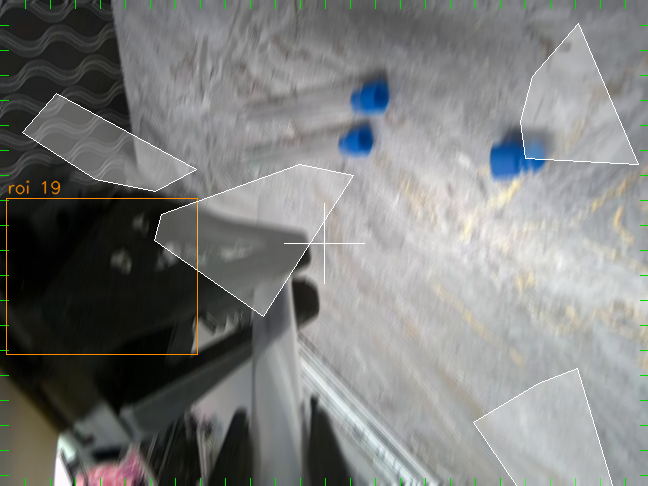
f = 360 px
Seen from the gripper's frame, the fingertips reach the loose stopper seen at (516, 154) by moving 10.4 centimeters to the right, 4.3 centimeters up and 10.3 centimeters forward.
